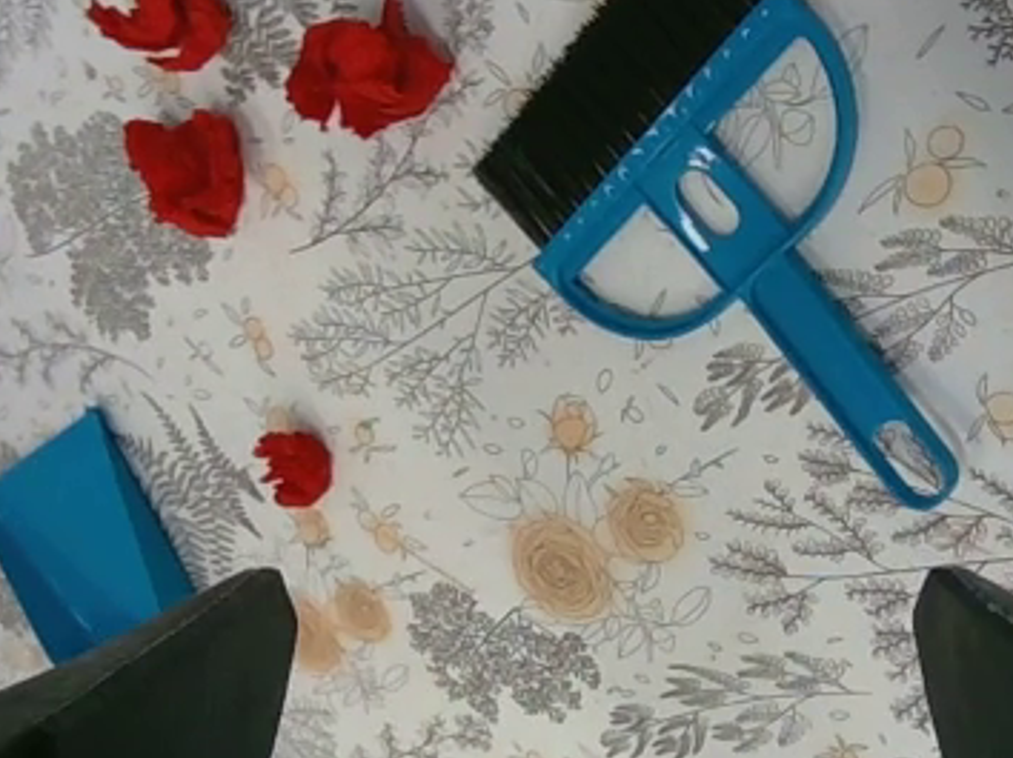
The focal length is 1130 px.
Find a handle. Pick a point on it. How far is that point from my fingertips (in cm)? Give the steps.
Where the fingertips would meet: at (596, 599), depth ≈ 14.9 cm
Handle: at (811, 327), depth ≈ 29.7 cm
Ahead = object depth − fingertip depth = 29.7 − 14.9 = 14.8 cm
Right of the fingertips ≈ 5.5 cm
Down from the fingertips ≈ -5.2 cm
Straight-line distance = √(ahead² + right² + down²) = √(14.8² + 5.5² + (-5.2)²) = 16.6 cm
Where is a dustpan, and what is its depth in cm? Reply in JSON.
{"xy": [93, 567], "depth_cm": 52.9}
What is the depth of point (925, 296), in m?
0.285
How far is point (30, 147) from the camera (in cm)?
43.9
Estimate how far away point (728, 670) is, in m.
0.365
